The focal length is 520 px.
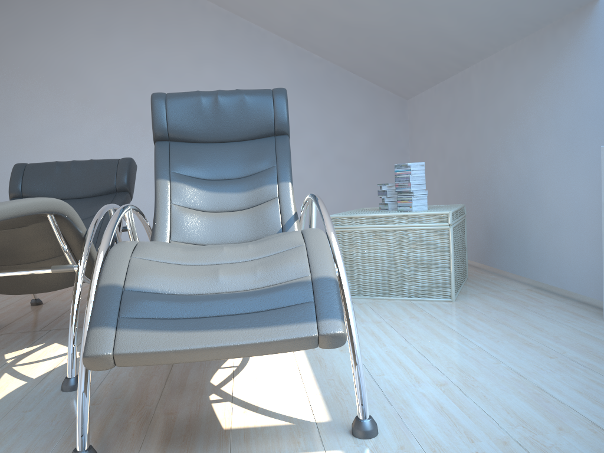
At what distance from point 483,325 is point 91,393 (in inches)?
67.2

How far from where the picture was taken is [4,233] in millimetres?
2125

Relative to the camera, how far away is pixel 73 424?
5.36 ft

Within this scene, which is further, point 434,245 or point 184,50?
point 184,50

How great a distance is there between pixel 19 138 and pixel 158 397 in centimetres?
405

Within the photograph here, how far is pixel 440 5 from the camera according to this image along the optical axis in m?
3.19

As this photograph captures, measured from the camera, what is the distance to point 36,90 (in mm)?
4918

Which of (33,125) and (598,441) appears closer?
(598,441)

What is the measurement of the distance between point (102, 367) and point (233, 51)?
440cm

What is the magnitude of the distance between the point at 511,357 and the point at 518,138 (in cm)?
174

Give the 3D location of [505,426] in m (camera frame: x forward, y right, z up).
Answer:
(1.46, 0.57, -0.56)

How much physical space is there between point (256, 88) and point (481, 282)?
2.93 meters

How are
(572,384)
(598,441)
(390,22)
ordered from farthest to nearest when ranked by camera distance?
1. (390,22)
2. (572,384)
3. (598,441)

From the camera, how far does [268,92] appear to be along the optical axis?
284 centimetres

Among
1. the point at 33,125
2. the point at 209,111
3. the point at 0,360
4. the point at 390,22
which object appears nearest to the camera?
the point at 0,360

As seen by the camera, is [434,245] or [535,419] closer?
[535,419]

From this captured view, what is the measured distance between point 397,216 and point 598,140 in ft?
3.54

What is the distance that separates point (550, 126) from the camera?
9.63 ft

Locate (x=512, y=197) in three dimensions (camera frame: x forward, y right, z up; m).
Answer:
(3.39, 1.37, 0.19)

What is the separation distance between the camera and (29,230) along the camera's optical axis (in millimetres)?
2160

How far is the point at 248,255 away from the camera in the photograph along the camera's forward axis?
1.65 m

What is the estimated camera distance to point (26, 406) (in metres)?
1.80

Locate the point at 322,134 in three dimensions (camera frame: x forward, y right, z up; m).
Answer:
(5.26, 0.20, 0.93)
